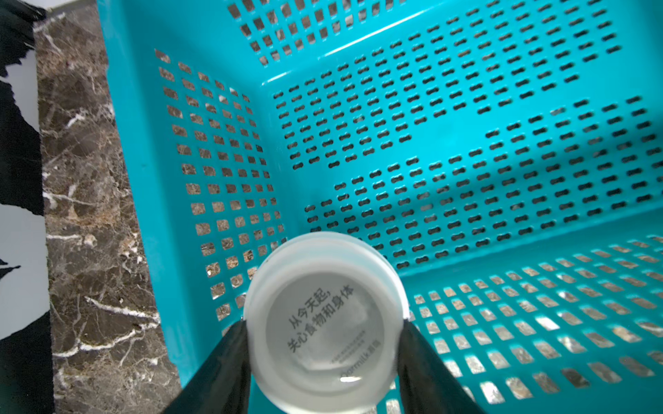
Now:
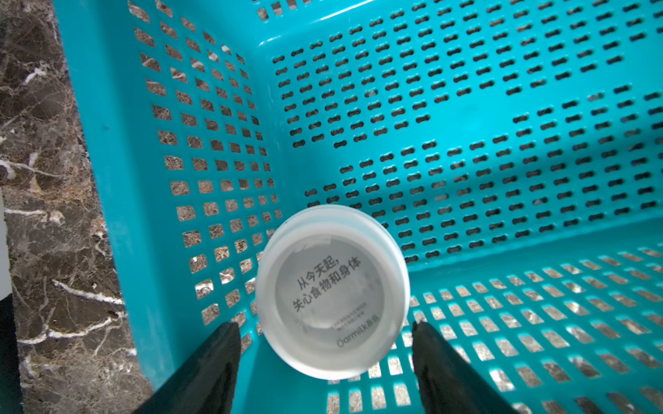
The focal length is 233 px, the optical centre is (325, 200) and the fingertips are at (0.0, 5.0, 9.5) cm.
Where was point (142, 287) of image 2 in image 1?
[170, 288]
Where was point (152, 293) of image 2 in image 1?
[178, 293]
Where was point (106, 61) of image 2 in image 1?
[144, 116]
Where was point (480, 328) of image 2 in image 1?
[461, 323]
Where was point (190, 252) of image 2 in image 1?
[207, 260]
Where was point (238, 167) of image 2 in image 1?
[245, 189]
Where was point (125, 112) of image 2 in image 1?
[158, 152]
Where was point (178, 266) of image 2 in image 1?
[197, 272]
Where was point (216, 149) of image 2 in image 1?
[226, 175]
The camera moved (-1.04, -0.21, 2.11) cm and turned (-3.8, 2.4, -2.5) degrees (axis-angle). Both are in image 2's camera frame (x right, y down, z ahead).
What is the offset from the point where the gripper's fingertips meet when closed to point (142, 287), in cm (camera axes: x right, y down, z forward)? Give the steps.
Match in image 1: (170, 288)
Lens distortion: small
Corrected for the turn = (170, 288) rotated by (3.8, -2.4, 2.5) degrees = (156, 266)
Parallax in y = 266 − 287 = -21 px
Pixels from centre = 266 − 200 = 66 px
Depth = (focal length × move down − pixels from centre × move ahead) / parallax = (233 × (-0.21) − 66 × 2.11) / (-21) = (-48.93 − 139.26) / (-21) = -188.19 / (-21) = 9.0 cm
Right of the camera ≈ -7.0 cm
Down from the camera ≈ 3.1 cm
Offset = (right, down, depth) − fingertips = (-7.0, 3.1, 9.0) − (0.0, 5.0, 9.5) = (-7.0, -1.9, -0.5) cm
Between the fingers? no
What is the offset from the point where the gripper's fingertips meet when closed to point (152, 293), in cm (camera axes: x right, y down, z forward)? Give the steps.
Match in image 1: (178, 293)
Lens distortion: small
Corrected for the turn = (178, 293) rotated by (3.8, -2.4, 2.5) degrees = (164, 271)
Parallax in y = 271 − 293 = -22 px
Pixels from centre = 271 − 200 = 71 px
Depth = (focal length × move down − pixels from centre × move ahead) / parallax = (233 × (-0.21) − 71 × 2.11) / (-22) = (-48.93 − 149.81) / (-22) = -198.74 / (-22) = 9.0 cm
Right of the camera ≈ -6.7 cm
Down from the camera ≈ 3.4 cm
Offset = (right, down, depth) − fingertips = (-6.7, 3.4, 9.0) − (0.0, 5.0, 9.5) = (-6.7, -1.6, -0.5) cm
Between the fingers? no
